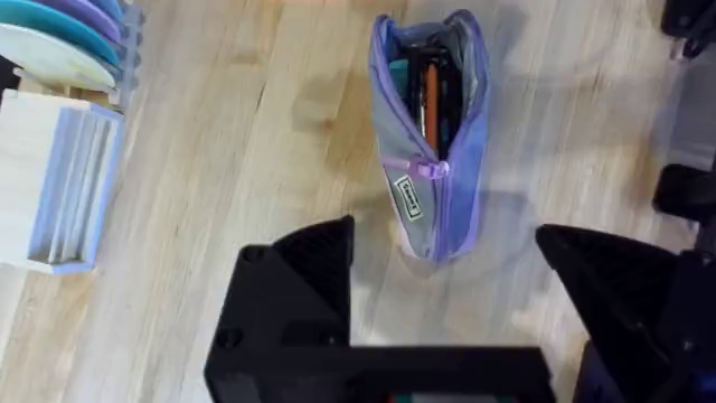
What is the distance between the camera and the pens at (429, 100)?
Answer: 38.8 cm, roughly.
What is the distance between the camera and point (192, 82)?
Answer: 47.0 cm, roughly.
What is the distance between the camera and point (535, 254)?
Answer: 39.5 cm, roughly.
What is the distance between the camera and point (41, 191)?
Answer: 43.0 cm, roughly.
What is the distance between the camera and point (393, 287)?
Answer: 41.4 cm, roughly.
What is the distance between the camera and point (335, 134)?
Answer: 43.7 cm, roughly.
